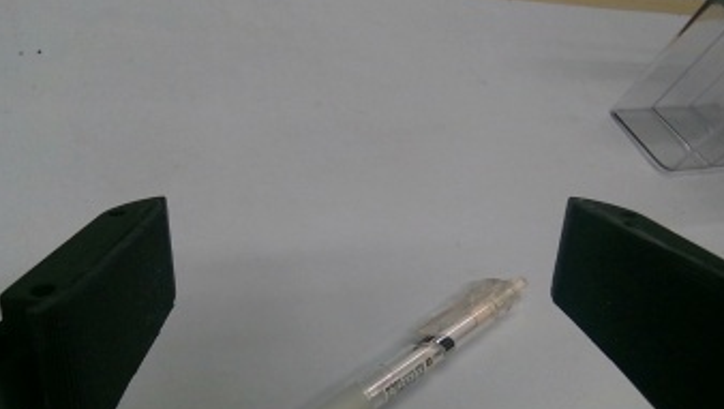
Where along the depth axis is the spot at column 500, row 292, counting from the camera in cm? 20.9
Where along the depth axis is the pen at pixel column 395, row 377, counting from the camera in cm? 16.6
Where along the depth axis is the spot at column 656, row 365, counting from the camera in cm? 8.3
Where along the depth axis is the spot at column 504, row 22, counting from the camera in cm? 37.4
Where along the depth axis is the spot at column 127, row 243, counting from the camera in cm? 7.7
Where along the depth axis is the spot at column 176, row 138, counting from the camera in cm? 21.3
